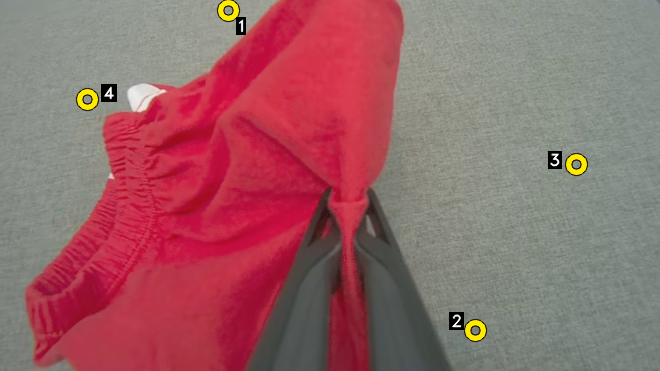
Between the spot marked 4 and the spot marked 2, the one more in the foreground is the spot marked 2.
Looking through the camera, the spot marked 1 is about 0.236 m away.
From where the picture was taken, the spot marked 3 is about 0.177 m away.
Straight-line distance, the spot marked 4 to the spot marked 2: 0.258 m.
